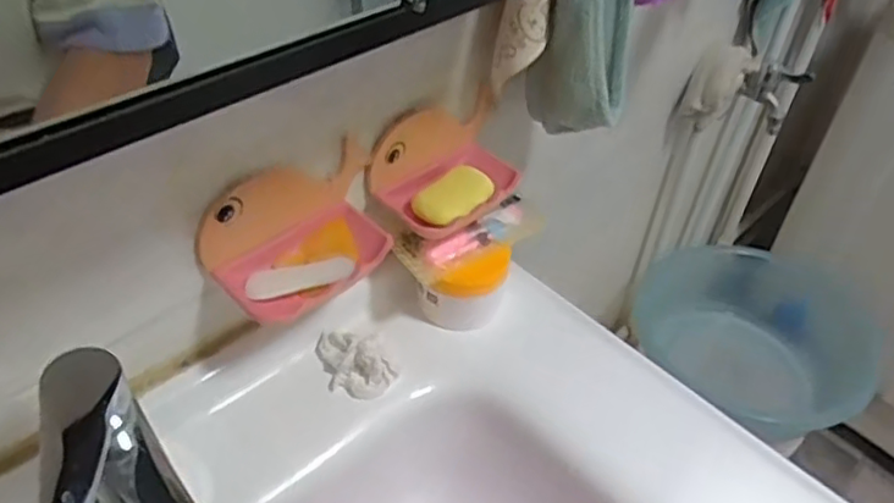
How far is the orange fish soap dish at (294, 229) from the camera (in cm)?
55.0
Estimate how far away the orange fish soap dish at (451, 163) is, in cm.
63.2
